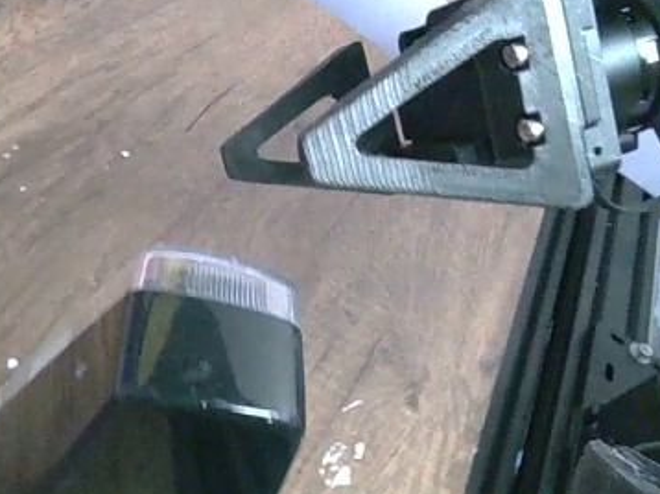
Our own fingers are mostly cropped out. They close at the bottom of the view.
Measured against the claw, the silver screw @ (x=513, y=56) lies right.
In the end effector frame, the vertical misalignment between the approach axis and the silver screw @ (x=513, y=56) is 3.2 centimetres up.
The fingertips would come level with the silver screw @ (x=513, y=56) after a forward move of 12.7 centimetres.
